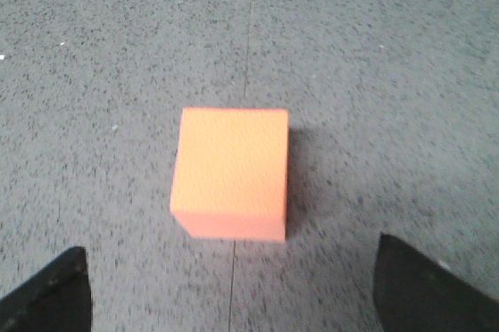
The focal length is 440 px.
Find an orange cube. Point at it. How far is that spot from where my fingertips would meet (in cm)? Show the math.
Where the fingertips would meet: pixel (235, 273), depth ≈ 11.7 cm
Orange cube: pixel (229, 178), depth ≈ 23.2 cm
Forward = object depth − fingertip depth = 23.2 − 11.7 = 11.5 cm
Right of the fingertips ≈ 0.0 cm
Down from the fingertips ≈ -1.8 cm
Straight-line distance = √(forward² + right² + down²) = √(11.5² + 0.0² + (-1.8)²) = 11.6 cm
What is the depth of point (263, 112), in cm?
24.6
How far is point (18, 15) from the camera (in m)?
0.387
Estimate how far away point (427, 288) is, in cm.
8.7
